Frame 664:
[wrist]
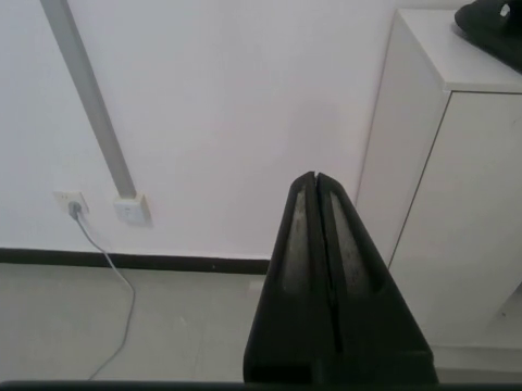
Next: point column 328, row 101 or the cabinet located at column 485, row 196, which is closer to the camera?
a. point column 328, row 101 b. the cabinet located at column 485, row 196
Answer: b. the cabinet located at column 485, row 196
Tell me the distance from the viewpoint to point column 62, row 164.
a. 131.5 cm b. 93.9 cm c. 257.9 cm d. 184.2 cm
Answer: b. 93.9 cm
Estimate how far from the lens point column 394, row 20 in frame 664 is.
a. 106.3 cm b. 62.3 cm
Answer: b. 62.3 cm
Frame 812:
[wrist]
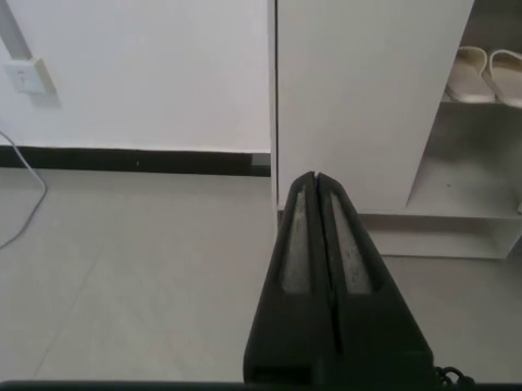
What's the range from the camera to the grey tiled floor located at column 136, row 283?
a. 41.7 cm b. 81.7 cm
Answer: b. 81.7 cm
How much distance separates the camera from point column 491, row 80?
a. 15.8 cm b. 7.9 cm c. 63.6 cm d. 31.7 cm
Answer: c. 63.6 cm
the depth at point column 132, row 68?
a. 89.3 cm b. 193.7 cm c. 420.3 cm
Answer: a. 89.3 cm
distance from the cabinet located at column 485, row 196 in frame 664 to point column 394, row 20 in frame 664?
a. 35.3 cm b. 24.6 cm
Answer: a. 35.3 cm
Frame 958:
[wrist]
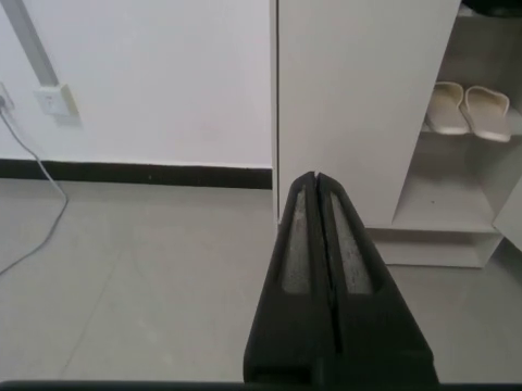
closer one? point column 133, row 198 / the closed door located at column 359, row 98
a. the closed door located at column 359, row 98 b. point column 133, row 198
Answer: a. the closed door located at column 359, row 98
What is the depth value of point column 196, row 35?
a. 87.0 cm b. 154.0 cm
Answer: a. 87.0 cm
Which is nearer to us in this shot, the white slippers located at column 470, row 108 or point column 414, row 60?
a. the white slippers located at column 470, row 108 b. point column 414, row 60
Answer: b. point column 414, row 60
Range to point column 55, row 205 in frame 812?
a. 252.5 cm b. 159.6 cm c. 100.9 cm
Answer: c. 100.9 cm
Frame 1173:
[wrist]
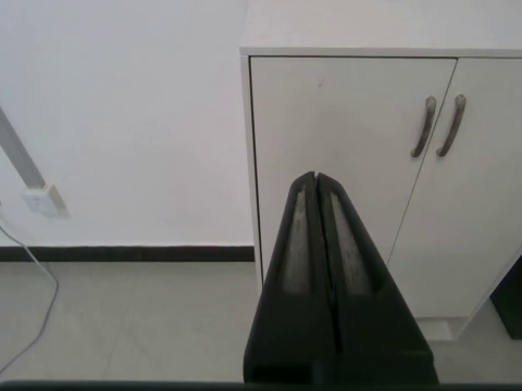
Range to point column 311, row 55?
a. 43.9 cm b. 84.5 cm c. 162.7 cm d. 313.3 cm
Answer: a. 43.9 cm
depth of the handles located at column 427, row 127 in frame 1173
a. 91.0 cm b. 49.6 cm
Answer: b. 49.6 cm
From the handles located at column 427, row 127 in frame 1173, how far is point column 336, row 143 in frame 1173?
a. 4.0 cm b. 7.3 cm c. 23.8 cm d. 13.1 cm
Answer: d. 13.1 cm
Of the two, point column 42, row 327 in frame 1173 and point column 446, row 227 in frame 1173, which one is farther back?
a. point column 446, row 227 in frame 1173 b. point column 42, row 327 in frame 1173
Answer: b. point column 42, row 327 in frame 1173
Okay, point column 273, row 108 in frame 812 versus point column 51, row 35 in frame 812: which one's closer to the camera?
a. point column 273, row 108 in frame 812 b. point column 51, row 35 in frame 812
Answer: a. point column 273, row 108 in frame 812
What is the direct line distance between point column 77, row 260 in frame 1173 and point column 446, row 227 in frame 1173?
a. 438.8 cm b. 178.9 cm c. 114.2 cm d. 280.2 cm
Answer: c. 114.2 cm
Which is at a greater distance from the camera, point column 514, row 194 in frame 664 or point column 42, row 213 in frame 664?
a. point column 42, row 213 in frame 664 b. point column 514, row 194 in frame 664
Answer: a. point column 42, row 213 in frame 664
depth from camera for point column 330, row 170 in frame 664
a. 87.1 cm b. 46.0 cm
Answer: a. 87.1 cm
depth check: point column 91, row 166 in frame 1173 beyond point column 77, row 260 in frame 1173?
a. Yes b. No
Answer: b. No
